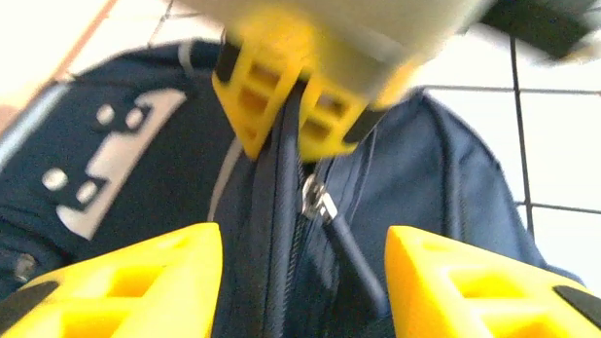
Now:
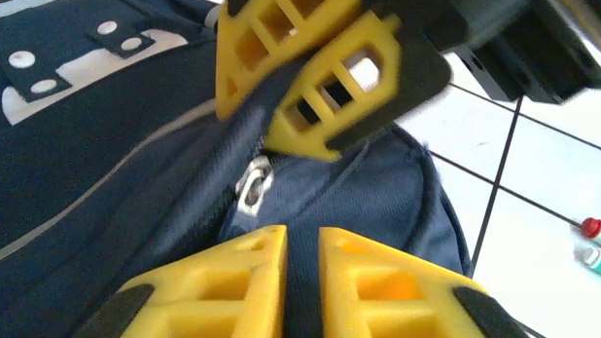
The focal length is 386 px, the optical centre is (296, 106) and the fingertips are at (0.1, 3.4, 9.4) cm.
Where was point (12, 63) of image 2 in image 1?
[48, 187]
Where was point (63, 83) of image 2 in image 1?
[98, 180]
